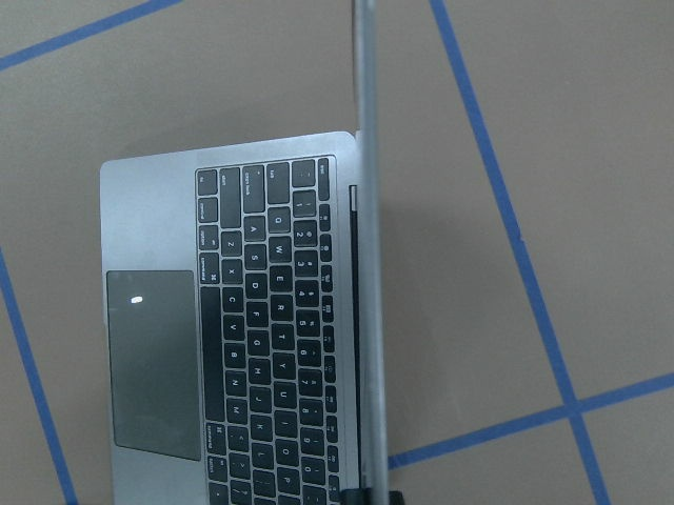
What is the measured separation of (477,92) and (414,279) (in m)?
0.150

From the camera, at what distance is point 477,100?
370mm

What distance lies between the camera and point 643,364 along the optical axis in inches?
14.08

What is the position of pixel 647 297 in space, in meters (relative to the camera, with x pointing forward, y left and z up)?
(0.358, -0.228, -0.031)

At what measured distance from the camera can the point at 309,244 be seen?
259 millimetres

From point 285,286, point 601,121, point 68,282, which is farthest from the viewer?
point 68,282

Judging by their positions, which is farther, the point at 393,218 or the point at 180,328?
the point at 393,218

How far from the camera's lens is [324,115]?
1.248ft

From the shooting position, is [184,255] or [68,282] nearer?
[184,255]

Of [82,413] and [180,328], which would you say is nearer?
[180,328]

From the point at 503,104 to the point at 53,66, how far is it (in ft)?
1.189

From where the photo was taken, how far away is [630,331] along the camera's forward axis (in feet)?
1.177

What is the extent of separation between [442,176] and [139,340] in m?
0.241

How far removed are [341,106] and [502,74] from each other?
124mm

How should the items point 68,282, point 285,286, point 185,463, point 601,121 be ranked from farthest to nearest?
point 68,282, point 601,121, point 185,463, point 285,286

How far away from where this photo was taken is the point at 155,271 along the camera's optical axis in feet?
0.958

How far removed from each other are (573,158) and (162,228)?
0.294 meters

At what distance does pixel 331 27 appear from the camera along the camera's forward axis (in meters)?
0.380

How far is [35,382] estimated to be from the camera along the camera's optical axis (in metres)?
0.398

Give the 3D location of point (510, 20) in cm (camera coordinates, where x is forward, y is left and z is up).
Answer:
(36.8, -13.1, 17.7)

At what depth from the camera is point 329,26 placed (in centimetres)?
38.0

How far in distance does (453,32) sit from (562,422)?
0.305 m

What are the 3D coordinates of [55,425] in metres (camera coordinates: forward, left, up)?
(0.397, 0.230, -0.140)
